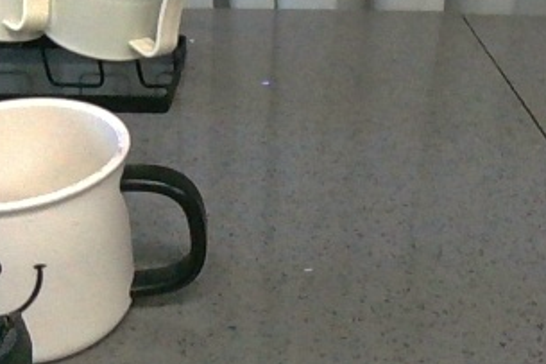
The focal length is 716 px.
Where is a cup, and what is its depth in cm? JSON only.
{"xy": [25, 222], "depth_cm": 26.5}
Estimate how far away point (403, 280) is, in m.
0.354
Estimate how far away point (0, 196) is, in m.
0.344
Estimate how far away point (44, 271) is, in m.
0.278
